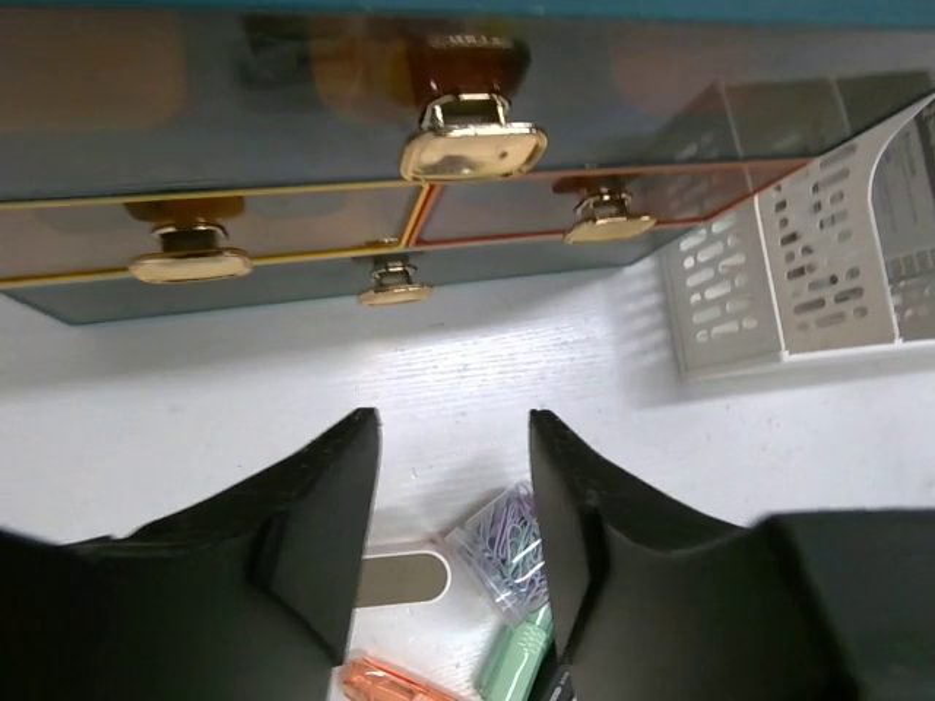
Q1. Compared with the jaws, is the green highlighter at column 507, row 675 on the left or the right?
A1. Right.

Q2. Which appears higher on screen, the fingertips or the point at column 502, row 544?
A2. The fingertips.

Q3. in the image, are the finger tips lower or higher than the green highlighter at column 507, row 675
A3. Higher.

